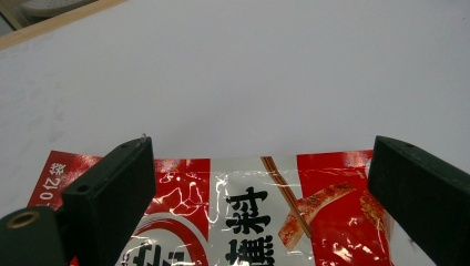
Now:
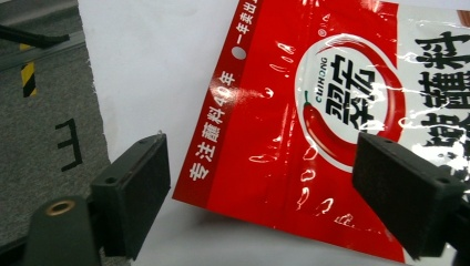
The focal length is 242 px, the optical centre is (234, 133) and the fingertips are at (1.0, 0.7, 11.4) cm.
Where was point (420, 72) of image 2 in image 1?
[229, 242]
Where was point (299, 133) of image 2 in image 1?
out of view
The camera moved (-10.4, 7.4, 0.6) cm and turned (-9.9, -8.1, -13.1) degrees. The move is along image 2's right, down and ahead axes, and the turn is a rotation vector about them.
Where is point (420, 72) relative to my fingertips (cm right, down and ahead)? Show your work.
Match in image 1: (229, 242)
Lens distortion: small
Corrected for the turn = (229, 242) rotated by (9.9, 8.1, 13.1) degrees = (244, 195)
Disparity in x = 244 - 420 = -176 px
Pixels from centre = 244 - 234 = 10 px
Depth = (focal length * move right - pixels from centre * move ahead) / disparity = (242 * (-10.4) - 10 * 0.6) / (-176) = (-2516.8 - 6) / (-176) = -2522.8 / (-176) = 14.3 cm
Right of the camera = (x - centre x) * depth / focal length = (420 - 234) * 14.3 / 242 = 11.0 cm
Down from the camera = (y - centre y) * depth / focal length = (72 - 133) * 14.3 / 242 = -3.6 cm
Offset = (right, down, depth) - fingertips = (11.0, -3.6, 14.3) - (1.0, 0.7, 11.4) = (10.0, -4.3, 2.9) cm
Between the fingers? no
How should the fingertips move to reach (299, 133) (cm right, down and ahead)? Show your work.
Match in image 1: out of view, so can't triangulate
Depth ~ 12.4 cm
Right of the camera = (x - centre x) * depth / focal length = (299 - 234) * 12.4 / 242 = 3.3 cm
Down from the camera = (y - centre y) * depth / focal length = (133 - 133) * 12.4 / 242 = 0.0 cm
Offset = (right, down, depth) - fingertips = (3.3, 0.0, 12.4) - (1.0, 0.7, 11.4) = (2.3, -0.7, 1.0) cm
Between the fingers? maybe
